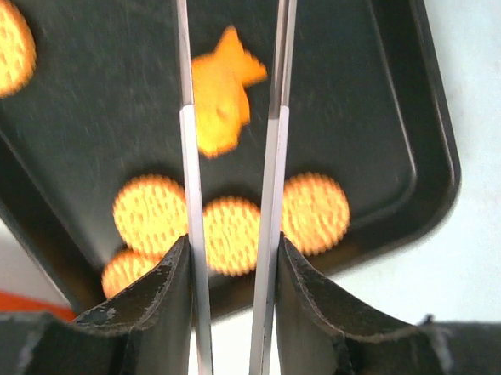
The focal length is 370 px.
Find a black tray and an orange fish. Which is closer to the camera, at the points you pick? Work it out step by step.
Black tray: at (49, 145), depth ≈ 20.7 cm
Orange fish: at (227, 69), depth ≈ 18.6 cm
Compare the depths: 18.6 < 20.7
Answer: orange fish
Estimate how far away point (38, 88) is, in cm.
19.6
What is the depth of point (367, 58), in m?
0.198
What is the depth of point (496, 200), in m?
0.234
